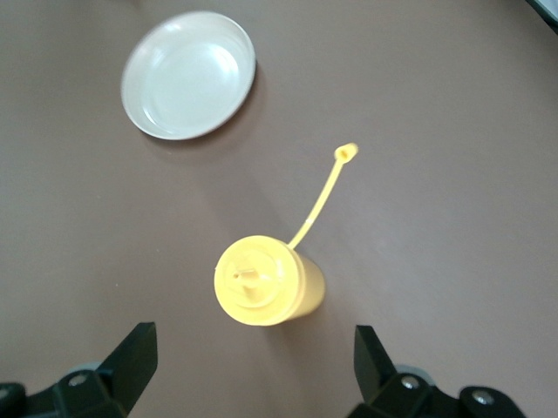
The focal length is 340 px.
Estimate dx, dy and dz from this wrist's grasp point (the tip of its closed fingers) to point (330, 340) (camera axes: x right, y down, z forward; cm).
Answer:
(6.5, 8.2, 20.3)

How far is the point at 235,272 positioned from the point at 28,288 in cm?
41.1

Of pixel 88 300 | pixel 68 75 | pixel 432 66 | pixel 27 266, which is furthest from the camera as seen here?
pixel 68 75

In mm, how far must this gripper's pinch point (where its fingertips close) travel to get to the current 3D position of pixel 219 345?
256

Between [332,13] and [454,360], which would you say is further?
[332,13]

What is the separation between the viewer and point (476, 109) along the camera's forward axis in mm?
388

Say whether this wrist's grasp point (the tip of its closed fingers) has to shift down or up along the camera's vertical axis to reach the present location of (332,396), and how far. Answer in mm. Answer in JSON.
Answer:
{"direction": "down", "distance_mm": 137}

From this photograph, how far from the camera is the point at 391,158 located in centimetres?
39.7

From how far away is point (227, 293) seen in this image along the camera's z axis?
0.23 m

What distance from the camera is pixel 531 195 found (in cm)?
35.5

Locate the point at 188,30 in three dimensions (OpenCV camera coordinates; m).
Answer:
(-0.135, -0.263, 0.491)

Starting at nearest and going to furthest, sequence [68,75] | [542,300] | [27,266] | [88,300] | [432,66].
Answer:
[542,300]
[432,66]
[88,300]
[27,266]
[68,75]

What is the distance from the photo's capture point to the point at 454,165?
1.245 ft

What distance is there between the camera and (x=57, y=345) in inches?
17.30

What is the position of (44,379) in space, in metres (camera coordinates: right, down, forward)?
(-0.307, 0.219, 0.433)

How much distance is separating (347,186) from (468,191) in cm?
13.2

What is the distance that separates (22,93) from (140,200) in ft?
1.05

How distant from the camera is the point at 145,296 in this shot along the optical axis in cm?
42.7

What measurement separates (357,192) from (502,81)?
0.21 meters

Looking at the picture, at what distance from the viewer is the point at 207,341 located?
396 millimetres

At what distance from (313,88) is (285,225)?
0.604 feet

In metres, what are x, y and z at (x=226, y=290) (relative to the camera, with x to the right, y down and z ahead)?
(-0.037, 0.054, 0.229)

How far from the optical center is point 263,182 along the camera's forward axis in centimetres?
42.5

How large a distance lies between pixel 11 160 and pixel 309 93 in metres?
0.48

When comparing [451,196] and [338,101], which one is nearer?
[451,196]

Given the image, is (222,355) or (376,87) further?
(376,87)

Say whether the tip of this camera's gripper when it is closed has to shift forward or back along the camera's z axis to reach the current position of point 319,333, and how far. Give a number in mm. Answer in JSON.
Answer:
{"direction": "forward", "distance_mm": 207}
